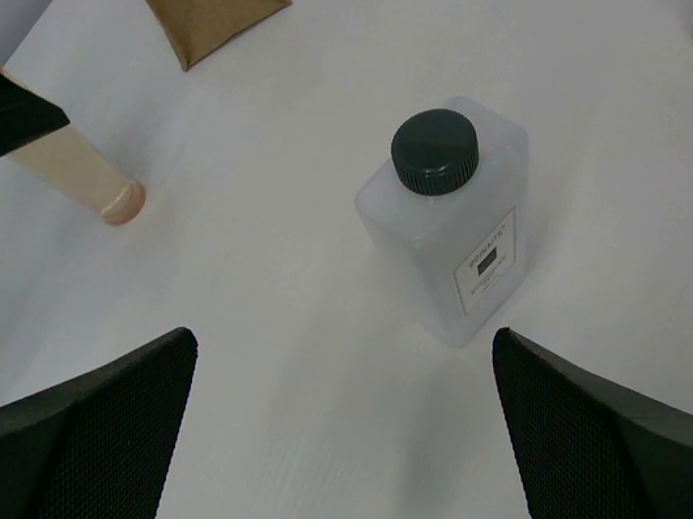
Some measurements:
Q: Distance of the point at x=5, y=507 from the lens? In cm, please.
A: 6.8 centimetres
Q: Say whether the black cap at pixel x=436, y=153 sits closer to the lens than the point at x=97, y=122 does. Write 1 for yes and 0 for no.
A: 1
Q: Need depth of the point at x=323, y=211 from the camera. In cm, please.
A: 42.8 centimetres
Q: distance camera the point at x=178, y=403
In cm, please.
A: 13.6 centimetres
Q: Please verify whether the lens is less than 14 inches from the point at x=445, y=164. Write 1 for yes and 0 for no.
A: 1
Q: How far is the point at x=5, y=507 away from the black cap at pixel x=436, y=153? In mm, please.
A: 178 millimetres
